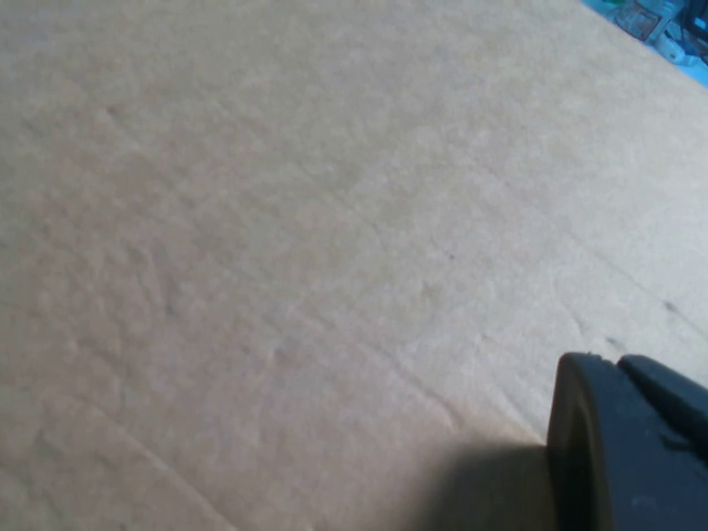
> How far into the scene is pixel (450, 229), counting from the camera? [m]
roughly 0.249m
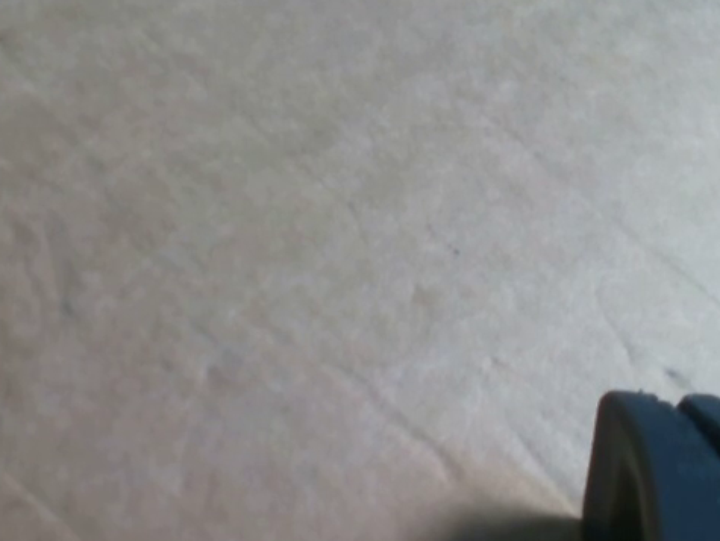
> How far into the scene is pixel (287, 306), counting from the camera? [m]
roughly 0.212m
